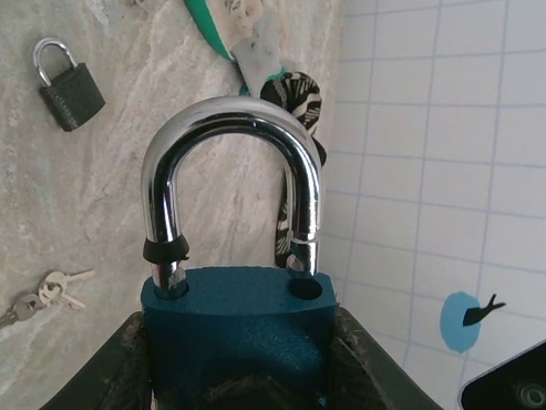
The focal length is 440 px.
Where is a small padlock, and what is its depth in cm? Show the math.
Location: (72, 98)
Opposite edges: (42, 40), (86, 121)
Apparent span = √((86 − 42)² + (121 − 40)²) = 92 px
True span ≈ 5.0 cm
Distance = focal length × true span / apparent span = 440 × 5.0 / 92 = 23.9 cm
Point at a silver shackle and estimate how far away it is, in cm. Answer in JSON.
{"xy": [220, 115], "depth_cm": 7.1}
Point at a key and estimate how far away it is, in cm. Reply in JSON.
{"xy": [28, 304], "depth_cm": 25.0}
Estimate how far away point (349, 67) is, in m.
0.688
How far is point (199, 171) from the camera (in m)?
0.374
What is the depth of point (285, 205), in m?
0.515
